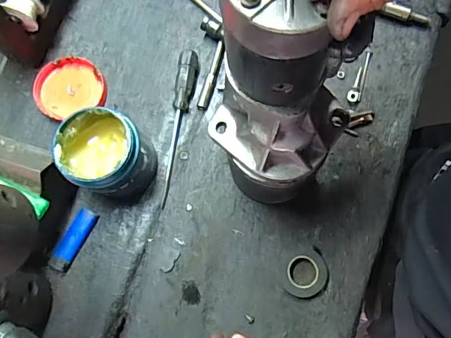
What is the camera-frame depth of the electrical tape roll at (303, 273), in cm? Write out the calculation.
Edges: (303, 248), (303, 299)
True size across the view: about 6.4 cm
Size in the image = 299 - 248 = 51 px
Focal length: about 410 px
Depth = focal length * true size / size in the image = 410 * 6.4 / 51 = 51.5 cm
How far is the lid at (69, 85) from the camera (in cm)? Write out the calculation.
Edges: (33, 101), (102, 75)
True size across the view: about 10.1 cm
Size in the image = sqrt((102 - 33)^2 + (101 - 75)^2) = 74 px
Depth = focal length * true size / size in the image = 410 * 10.1 / 74 = 56.0 cm
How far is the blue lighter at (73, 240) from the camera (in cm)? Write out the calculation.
Edges: (90, 210), (54, 269)
True size across the view: about 8.8 cm
Size in the image = sqrt((90 - 54)^2 + (269 - 210)^2) = 69 px
Depth = focal length * true size / size in the image = 410 * 8.8 / 69 = 52.3 cm
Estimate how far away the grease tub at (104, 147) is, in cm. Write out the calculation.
Edges: (52, 155), (157, 155)
True size across the view: about 12.6 cm
Size in the image = 157 - 52 = 105 px
Depth = focal length * true size / size in the image = 410 * 12.6 / 105 = 49.2 cm
